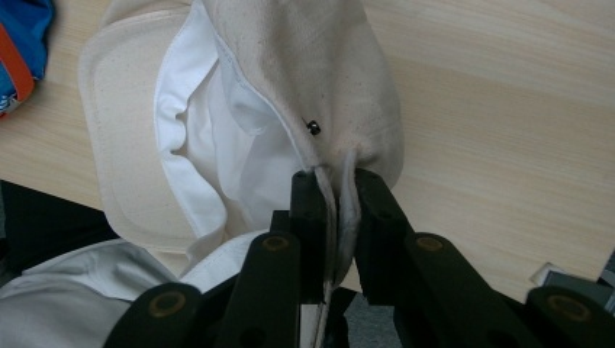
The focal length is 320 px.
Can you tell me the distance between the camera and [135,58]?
0.23 m

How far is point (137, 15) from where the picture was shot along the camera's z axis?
0.718ft

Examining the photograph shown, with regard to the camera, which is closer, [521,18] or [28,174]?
[521,18]

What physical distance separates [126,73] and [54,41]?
0.333ft

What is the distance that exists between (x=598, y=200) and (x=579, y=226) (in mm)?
22

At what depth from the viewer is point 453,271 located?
2.42 inches

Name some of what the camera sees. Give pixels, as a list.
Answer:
- white cap (303, 87)

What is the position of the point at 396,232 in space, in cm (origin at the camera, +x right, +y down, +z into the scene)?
(2.1, 1.4, 7.5)

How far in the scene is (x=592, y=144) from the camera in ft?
0.71

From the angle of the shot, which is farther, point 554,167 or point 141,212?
point 141,212

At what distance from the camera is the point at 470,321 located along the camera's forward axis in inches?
1.93

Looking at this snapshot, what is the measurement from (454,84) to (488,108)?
0.094ft

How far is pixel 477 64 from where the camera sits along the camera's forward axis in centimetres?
21.7

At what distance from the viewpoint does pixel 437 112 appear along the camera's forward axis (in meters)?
0.23

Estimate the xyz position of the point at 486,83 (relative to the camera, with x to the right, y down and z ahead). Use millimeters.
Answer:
(125, -63, 218)

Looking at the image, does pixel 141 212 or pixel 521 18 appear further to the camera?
pixel 141 212

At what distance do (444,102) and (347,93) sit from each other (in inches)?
5.52

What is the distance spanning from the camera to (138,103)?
24.6cm
